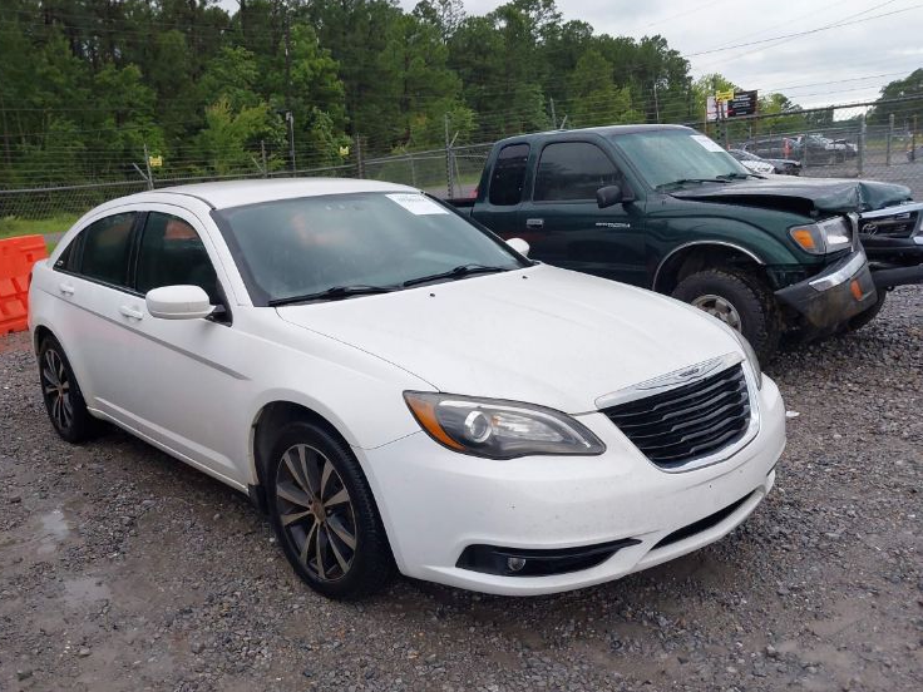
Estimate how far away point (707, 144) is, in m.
7.19
